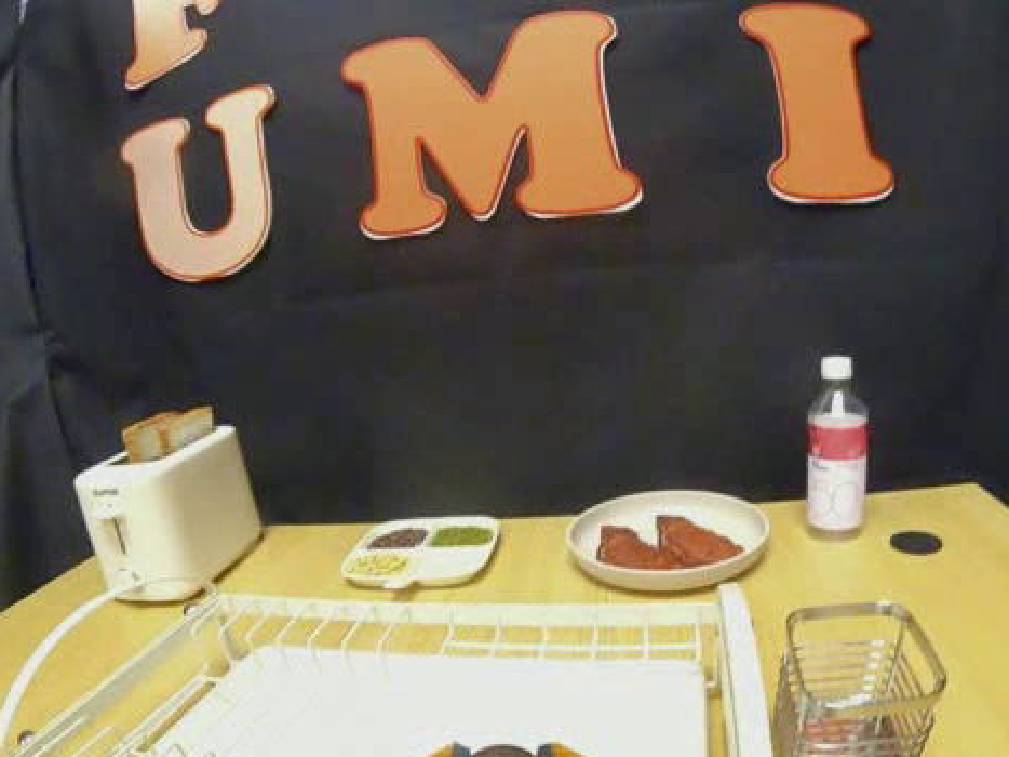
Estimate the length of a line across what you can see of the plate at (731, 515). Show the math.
Physical size ≈ 18.7 cm
Edges: (569, 540), (765, 540)
Size in pixels = 765 - 569 = 196 px
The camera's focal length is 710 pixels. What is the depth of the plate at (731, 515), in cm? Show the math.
Depth = focal length * physical size / size in pixels = 710 * 18.7 / 196 = 67.7 cm
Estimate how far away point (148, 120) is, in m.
0.82
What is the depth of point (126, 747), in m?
0.38
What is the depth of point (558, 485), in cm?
84.8
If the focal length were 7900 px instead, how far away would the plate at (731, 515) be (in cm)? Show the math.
Depth = focal length * physical size / size in pixels = 7900 * 18.7 / 196 = 753.7 cm
